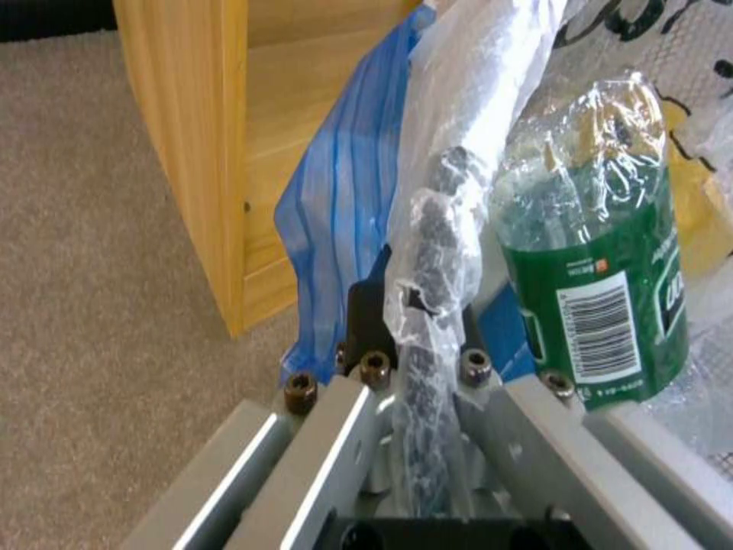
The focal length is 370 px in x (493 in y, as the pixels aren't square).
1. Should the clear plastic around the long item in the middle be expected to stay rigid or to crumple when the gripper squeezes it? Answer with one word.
Crumple
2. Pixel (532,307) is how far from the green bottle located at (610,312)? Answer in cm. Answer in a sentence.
My estimate is 2.6 cm.
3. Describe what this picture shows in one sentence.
A metal gripper points toward a long item in clear plastic wrap, with a green-labelled container and other plastic packaging to the right, and a blue plastic sheet or bag beside pale wooden furniture on a brownish carpet to the left.
